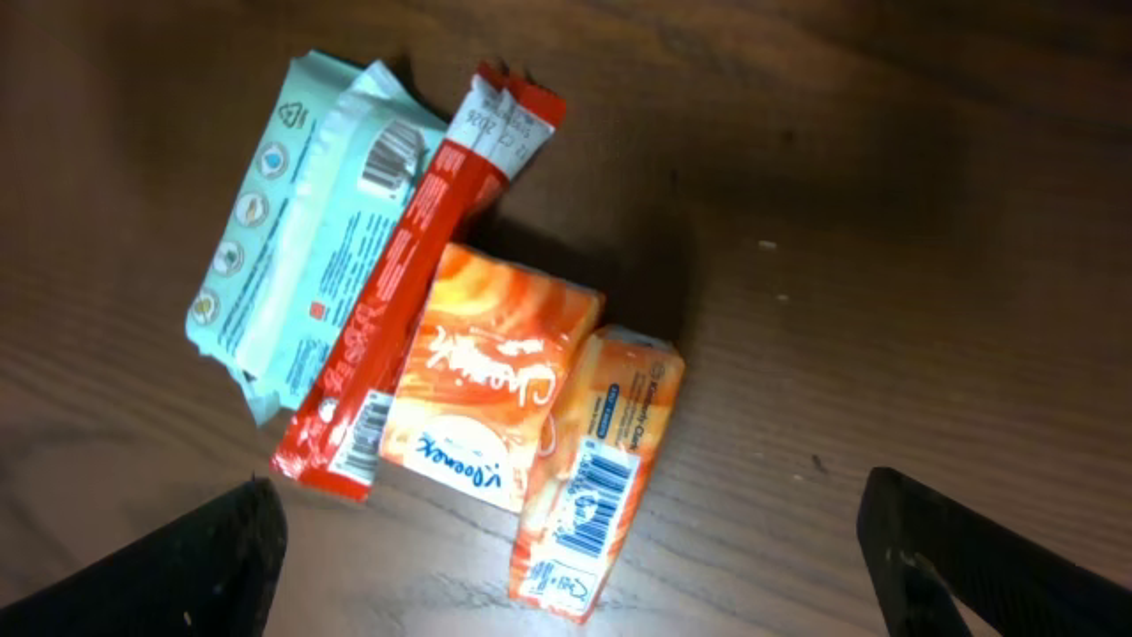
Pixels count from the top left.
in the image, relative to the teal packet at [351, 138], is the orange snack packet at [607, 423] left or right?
right

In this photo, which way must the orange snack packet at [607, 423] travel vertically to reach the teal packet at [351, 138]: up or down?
up

